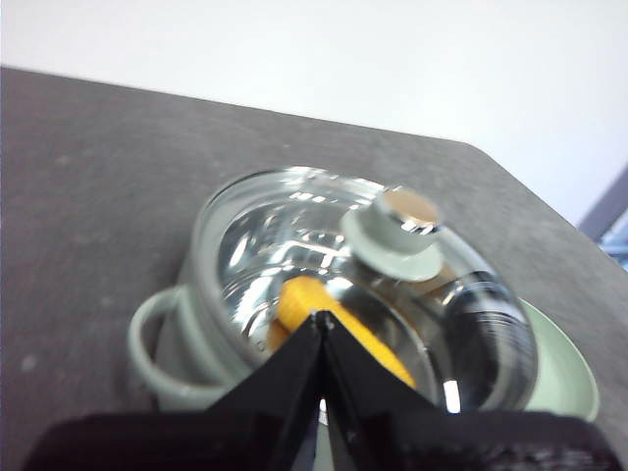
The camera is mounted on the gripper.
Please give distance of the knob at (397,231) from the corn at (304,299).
They're about 4.4 inches apart.
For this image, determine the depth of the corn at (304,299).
It's roughly 13.3 inches from the lens.
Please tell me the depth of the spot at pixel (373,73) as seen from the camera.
The spot at pixel (373,73) sits about 34.5 inches away.
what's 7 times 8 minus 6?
7 times 8 minus 6 is 50.
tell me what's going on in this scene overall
a pale green pot with a see-through lid sits on a dark grey surface, with something yellow visible through the lid. black gripper fingers come in from the bottom, and a pale green round item peeks out on the right. there's a plain white wall behind it all.
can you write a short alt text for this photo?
a robot gripper reaches toward a pale green pot with a clear lid on a dark grey table.
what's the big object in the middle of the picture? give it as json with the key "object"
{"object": "pot with a clear lid"}
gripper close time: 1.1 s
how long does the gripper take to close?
the gripper takes 1.1 s to close.
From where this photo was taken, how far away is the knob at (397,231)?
The knob at (397,231) sits about 10.2 inches away.
